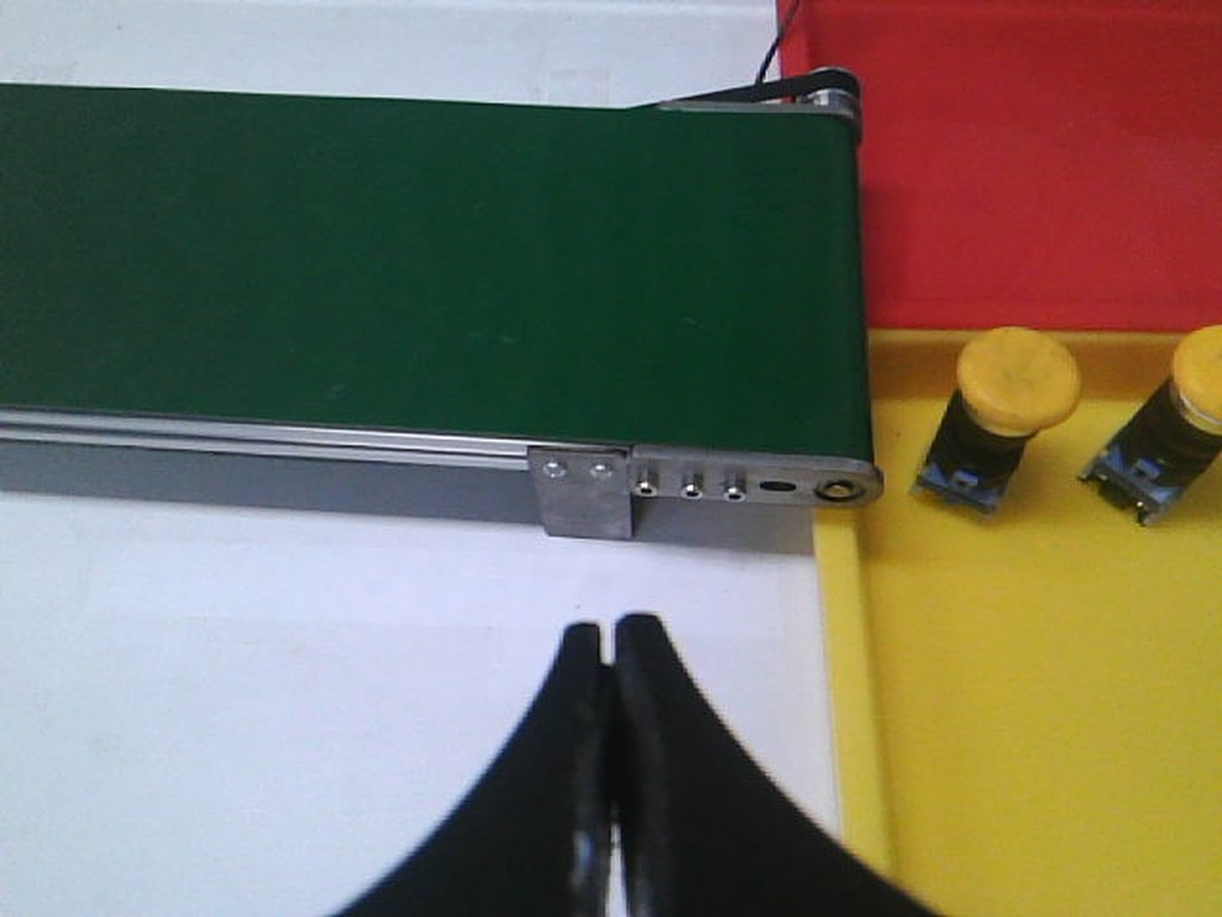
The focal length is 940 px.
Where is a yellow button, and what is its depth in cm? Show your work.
Location: (1020, 383)
Edges: (967, 404), (1069, 353)
Apparent size = √((1069 − 967)² + (404 − 353)²) = 114 px
Real size ≈ 3.8 cm
Depth = focal length × real size ÷ apparent size = 940 × 3.8 ÷ 114 = 31.3 cm
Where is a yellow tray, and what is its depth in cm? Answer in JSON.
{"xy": [1028, 654], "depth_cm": 33.3}
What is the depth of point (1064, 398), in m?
0.296
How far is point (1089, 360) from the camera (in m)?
0.368
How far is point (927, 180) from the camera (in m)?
0.439
